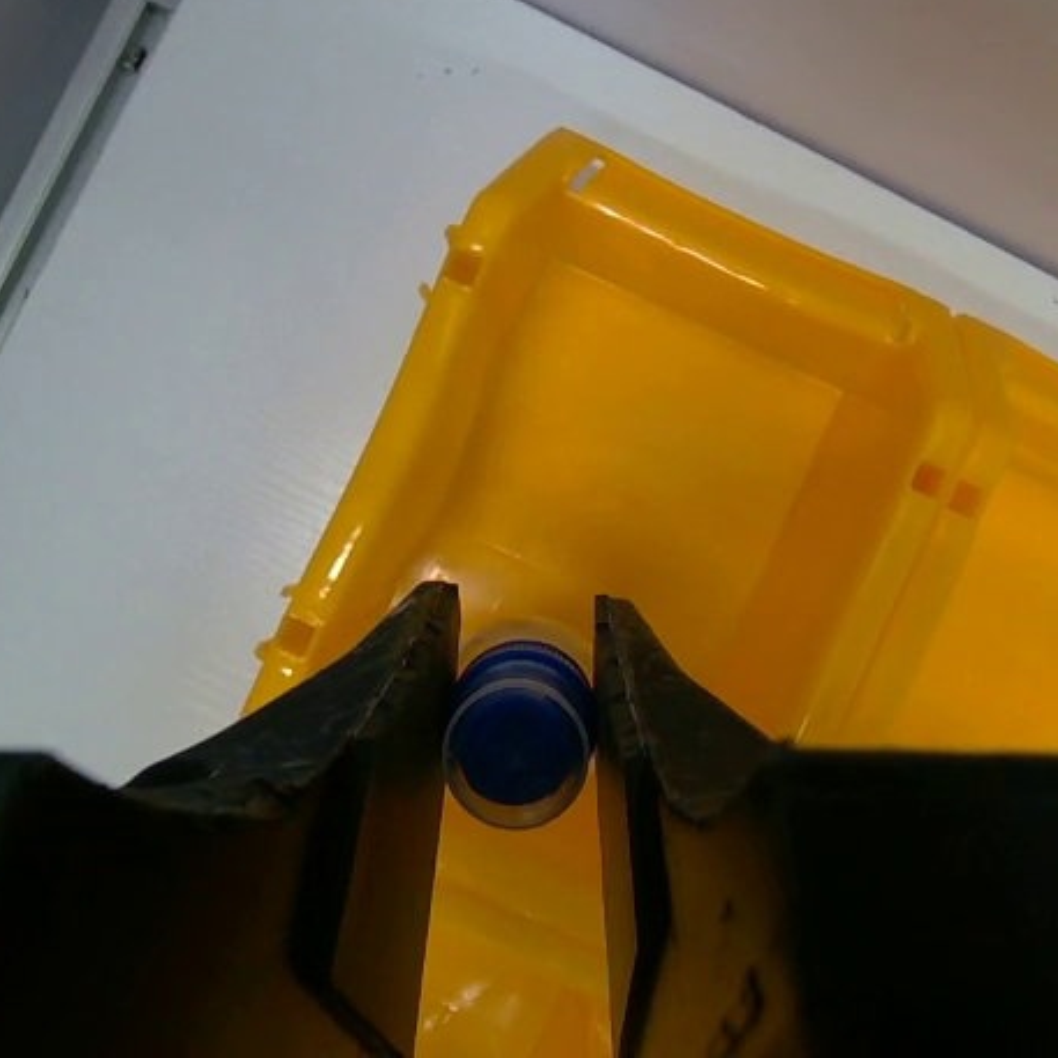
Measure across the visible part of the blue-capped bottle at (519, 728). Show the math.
Actual span ~ 2.7 cm
Edge pixels: (519, 623), (519, 827)
Apparent span = 827 - 623 = 204 px
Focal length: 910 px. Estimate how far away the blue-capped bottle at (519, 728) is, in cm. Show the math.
Distance from the camera = focal length * actual span / apparent span = 910 * 2.7 / 204 = 12.0 cm
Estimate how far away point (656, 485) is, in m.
0.273
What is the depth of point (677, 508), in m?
0.273
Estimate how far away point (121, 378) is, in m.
0.274
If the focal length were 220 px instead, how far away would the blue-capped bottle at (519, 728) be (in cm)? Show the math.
Distance from the camera = focal length * actual span / apparent span = 220 * 2.7 / 204 = 2.9 cm
